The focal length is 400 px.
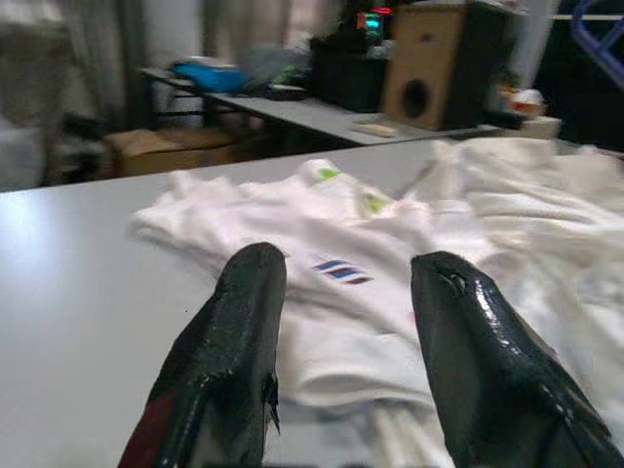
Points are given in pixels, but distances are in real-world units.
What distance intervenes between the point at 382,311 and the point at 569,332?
0.12 metres

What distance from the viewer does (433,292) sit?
3.40 inches

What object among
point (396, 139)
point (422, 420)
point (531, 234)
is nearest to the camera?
point (422, 420)

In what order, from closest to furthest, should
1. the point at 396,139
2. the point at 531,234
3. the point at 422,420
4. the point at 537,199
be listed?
the point at 422,420, the point at 531,234, the point at 537,199, the point at 396,139

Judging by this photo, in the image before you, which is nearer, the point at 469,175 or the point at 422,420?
the point at 422,420

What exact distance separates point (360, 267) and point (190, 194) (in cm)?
29.0

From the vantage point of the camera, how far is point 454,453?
3.01 inches

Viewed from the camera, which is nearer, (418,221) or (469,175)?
(418,221)

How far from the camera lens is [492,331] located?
0.215 feet

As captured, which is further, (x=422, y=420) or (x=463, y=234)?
(x=463, y=234)

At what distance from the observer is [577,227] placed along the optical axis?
32.2cm

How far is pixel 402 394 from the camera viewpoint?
20.9 centimetres

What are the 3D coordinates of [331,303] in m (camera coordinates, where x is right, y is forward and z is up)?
(0.012, 0.281, -0.050)

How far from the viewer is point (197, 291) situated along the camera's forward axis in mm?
350

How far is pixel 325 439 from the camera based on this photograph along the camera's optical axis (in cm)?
21.6

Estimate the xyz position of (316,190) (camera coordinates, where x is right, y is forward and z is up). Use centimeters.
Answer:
(0.2, 59.6, 6.5)

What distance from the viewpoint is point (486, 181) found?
1.353 feet

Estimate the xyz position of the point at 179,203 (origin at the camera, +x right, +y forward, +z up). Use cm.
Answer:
(-16.8, 49.1, 3.8)

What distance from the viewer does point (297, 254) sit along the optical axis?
37.2 centimetres

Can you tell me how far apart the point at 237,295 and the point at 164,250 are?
0.36 meters

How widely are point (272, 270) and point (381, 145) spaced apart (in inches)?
34.42
